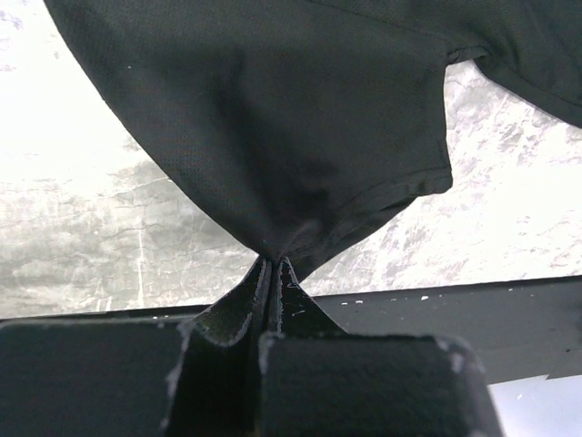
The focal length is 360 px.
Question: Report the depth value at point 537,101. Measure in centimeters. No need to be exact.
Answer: 20 centimeters

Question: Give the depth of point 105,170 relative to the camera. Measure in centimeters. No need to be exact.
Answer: 16 centimeters

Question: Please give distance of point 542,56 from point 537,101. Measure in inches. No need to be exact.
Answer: 1 inch

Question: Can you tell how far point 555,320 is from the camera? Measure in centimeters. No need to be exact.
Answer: 31 centimeters

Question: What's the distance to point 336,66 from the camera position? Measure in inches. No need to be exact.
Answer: 6 inches

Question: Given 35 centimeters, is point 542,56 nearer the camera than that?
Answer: yes

